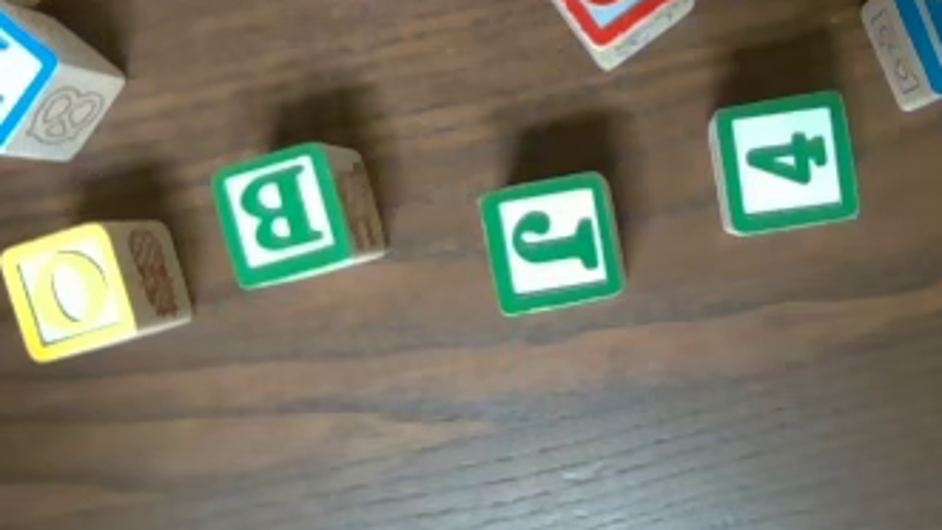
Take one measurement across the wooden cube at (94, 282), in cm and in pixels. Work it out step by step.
Actual size ≈ 3.0 cm
Edges: (78, 226), (113, 343)
Size in the image = √((113 - 78)² + (343 - 226)²) = 122 px
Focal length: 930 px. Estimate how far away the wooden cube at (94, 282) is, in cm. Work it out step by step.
Depth = focal length · actual size / size in the image = 930 · 3.0 / 122 = 22.9 cm
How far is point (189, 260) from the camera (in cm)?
25.8
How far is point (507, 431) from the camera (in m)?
0.255
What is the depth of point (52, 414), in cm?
26.4
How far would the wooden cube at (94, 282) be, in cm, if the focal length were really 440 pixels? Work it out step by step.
Depth = focal length · actual size / size in the image = 440 · 3.0 / 122 = 10.8 cm
